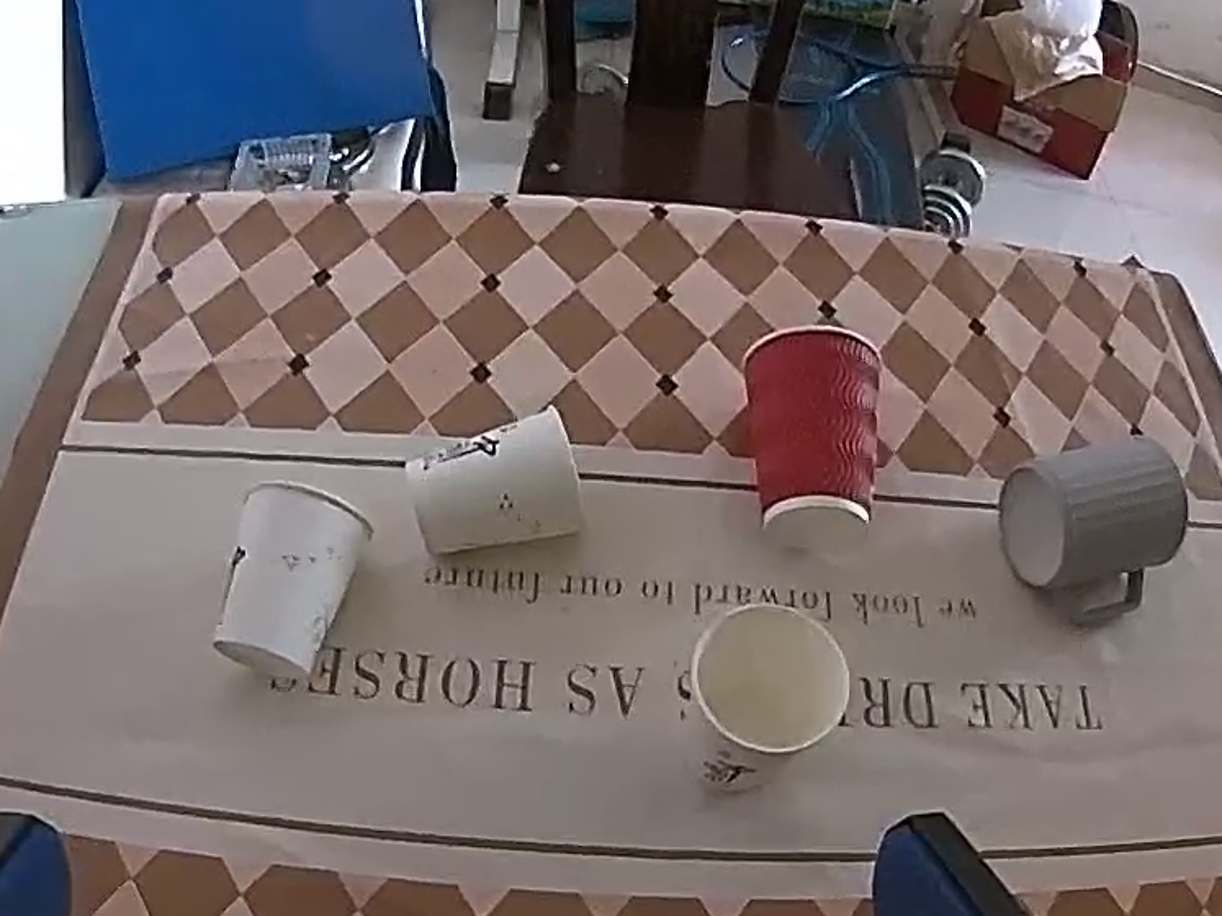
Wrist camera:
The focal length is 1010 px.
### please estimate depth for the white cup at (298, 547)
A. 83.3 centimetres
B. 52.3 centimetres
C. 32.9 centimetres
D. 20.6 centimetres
B. 52.3 centimetres

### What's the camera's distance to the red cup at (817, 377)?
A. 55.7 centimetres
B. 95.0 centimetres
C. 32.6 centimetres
A. 55.7 centimetres

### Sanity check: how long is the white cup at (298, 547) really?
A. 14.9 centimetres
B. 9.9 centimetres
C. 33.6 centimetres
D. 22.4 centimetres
B. 9.9 centimetres

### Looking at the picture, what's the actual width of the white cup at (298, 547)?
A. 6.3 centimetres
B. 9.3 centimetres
A. 6.3 centimetres

